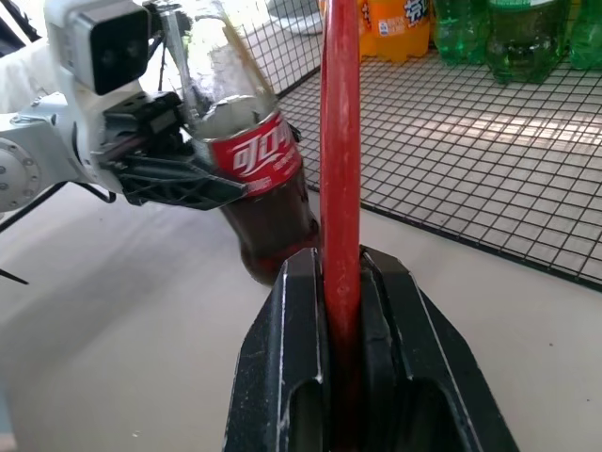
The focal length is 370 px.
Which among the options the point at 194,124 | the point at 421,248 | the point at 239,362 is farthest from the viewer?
the point at 421,248

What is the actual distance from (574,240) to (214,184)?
199 millimetres

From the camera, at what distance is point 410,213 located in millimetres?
258

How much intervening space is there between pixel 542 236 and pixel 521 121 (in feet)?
0.416

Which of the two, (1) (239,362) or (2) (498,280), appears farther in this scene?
(2) (498,280)

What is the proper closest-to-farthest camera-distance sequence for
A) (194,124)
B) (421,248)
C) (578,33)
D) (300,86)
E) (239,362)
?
(239,362)
(194,124)
(421,248)
(578,33)
(300,86)

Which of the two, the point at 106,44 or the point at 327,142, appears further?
the point at 106,44

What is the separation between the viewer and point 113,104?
21.7 cm

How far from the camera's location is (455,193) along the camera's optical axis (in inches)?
10.23

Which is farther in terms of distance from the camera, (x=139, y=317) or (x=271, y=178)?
(x=139, y=317)

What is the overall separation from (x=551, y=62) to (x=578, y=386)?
0.276 m

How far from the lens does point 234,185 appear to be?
185mm

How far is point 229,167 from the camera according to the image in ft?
0.610

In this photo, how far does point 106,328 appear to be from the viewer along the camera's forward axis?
266 mm

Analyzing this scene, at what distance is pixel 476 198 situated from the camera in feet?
0.824

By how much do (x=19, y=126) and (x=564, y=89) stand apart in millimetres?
413

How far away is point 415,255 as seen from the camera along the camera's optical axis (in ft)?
0.761

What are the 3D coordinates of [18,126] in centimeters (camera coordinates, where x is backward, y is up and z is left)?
(-24.6, 6.6, 18.5)

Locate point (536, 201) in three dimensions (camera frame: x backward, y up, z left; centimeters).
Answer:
(-23.4, 1.6, -15.2)

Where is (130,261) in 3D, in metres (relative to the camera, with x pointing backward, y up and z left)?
(-0.316, -0.030, 0.141)

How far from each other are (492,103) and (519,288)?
0.649ft

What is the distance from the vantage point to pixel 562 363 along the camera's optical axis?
16.3 centimetres

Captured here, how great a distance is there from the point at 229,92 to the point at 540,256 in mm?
188
